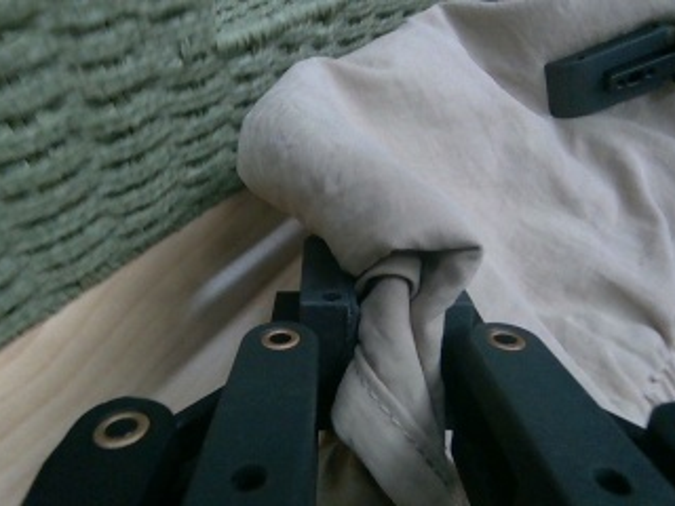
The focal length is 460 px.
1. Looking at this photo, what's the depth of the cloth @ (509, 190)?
roughly 0.179 m
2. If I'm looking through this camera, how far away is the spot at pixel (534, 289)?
roughly 0.173 m
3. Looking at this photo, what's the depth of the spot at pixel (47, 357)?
roughly 0.141 m
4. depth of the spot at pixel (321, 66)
roughly 0.124 m
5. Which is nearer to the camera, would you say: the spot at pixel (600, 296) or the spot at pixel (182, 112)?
the spot at pixel (182, 112)
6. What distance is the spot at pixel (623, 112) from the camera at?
roughly 0.198 m
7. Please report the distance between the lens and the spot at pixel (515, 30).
roughly 0.179 m
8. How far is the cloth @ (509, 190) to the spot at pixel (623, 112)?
roughly 0.069 m
